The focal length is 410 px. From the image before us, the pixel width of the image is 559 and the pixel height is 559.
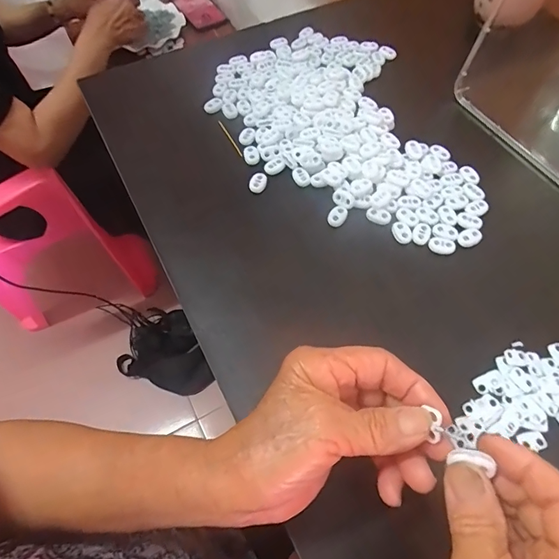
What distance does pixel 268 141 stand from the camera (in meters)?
0.42

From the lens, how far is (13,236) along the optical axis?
913 millimetres

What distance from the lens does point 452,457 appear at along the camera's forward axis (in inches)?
8.11

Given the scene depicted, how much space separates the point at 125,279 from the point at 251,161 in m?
0.79

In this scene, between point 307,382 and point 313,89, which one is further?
point 313,89

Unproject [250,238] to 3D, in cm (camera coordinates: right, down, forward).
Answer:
(-2.7, -3.8, 38.1)

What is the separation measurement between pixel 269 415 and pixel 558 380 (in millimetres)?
236

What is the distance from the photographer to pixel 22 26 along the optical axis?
874mm

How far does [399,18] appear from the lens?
598 mm

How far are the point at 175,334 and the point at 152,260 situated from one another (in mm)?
210

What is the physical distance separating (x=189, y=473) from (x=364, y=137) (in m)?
0.35

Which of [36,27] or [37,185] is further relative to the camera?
[36,27]

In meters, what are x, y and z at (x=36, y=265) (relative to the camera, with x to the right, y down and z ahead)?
(-0.590, -0.033, 1.000)

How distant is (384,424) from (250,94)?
0.39 meters

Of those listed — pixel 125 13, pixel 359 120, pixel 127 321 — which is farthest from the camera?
pixel 127 321

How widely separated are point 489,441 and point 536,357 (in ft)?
0.48

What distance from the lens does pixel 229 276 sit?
1.203ft

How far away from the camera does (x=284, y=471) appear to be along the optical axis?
194mm

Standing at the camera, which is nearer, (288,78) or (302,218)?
(302,218)

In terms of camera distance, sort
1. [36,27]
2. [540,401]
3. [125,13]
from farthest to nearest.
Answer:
1. [36,27]
2. [125,13]
3. [540,401]

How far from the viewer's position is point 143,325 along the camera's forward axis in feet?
3.69

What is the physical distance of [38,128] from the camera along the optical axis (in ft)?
2.30

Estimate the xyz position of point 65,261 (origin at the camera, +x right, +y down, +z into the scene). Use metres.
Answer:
(-0.521, -0.044, 1.004)
